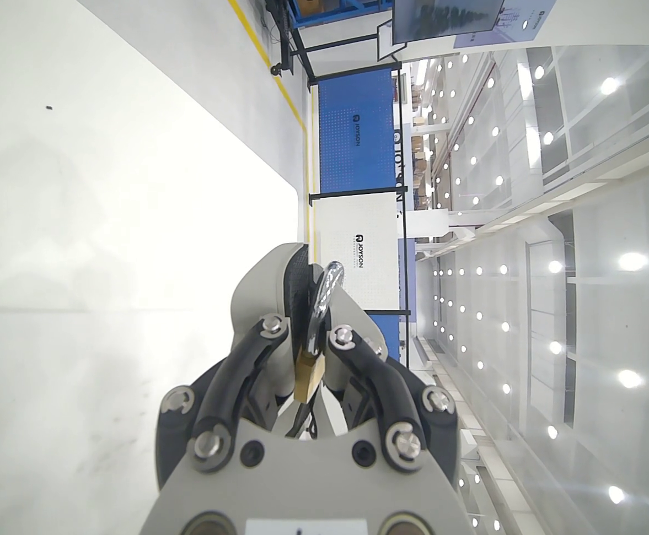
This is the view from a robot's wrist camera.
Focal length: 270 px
distance from pixel (385, 275) to the steel shackle at (324, 296):
301.4 centimeters
closest to lens, the steel shackle at (324, 296) or pixel (166, 128):
the steel shackle at (324, 296)
pixel (497, 441) z distance from camera:
475.0 centimeters
pixel (42, 145) range from camera:
15.9 centimeters
viewer distance to pixel (227, 92):
154.5 centimeters
measured distance pixel (497, 441) to pixel (381, 175):
528.2 centimeters
